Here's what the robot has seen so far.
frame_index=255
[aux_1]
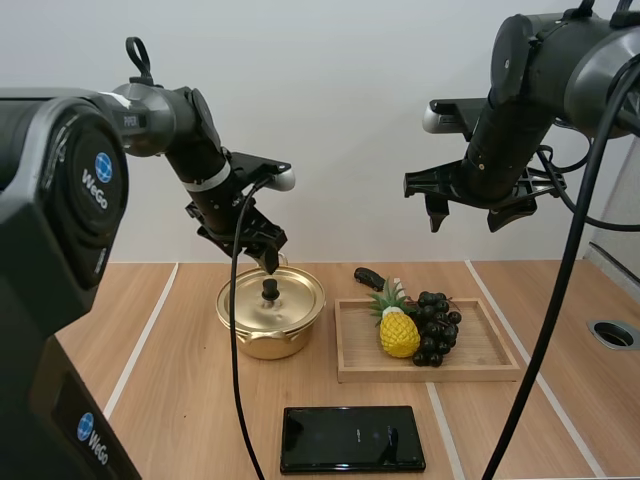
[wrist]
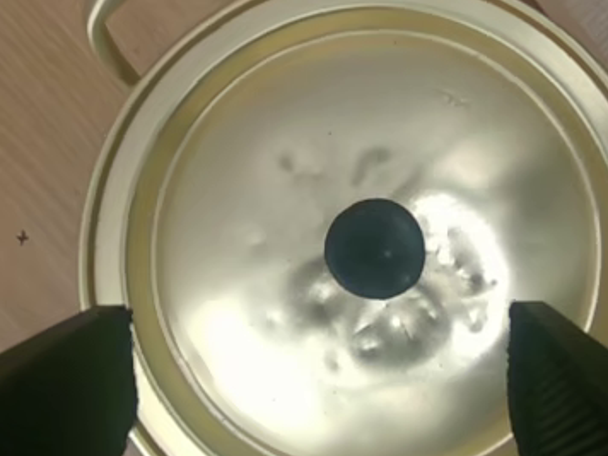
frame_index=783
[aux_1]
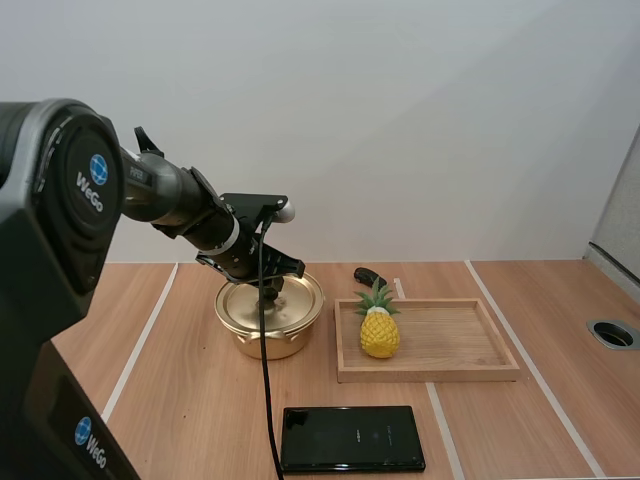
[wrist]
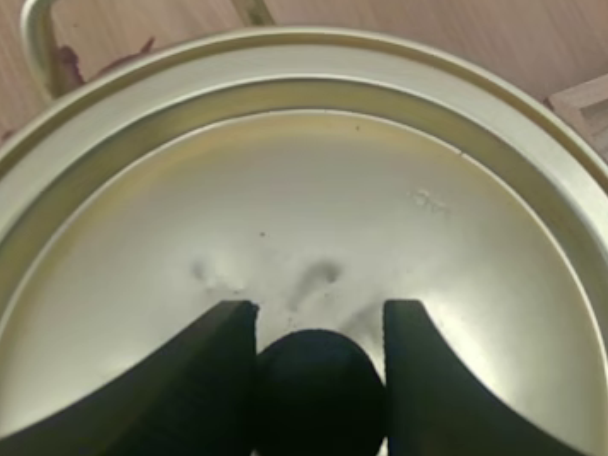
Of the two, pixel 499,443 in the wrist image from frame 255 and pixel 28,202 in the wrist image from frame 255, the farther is pixel 28,202 in the wrist image from frame 255.
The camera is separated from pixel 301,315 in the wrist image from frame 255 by 19.6cm.
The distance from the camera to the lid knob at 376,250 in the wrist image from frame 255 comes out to 16.8cm.
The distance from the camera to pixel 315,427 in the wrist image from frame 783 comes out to 11.6cm.
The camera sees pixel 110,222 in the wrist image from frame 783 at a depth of 15.4cm.
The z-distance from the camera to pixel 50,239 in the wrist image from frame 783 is 15.3cm.
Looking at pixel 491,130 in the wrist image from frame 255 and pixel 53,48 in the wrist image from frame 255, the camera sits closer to pixel 491,130 in the wrist image from frame 255.
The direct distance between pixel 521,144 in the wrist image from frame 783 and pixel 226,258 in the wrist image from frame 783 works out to 7.3cm.
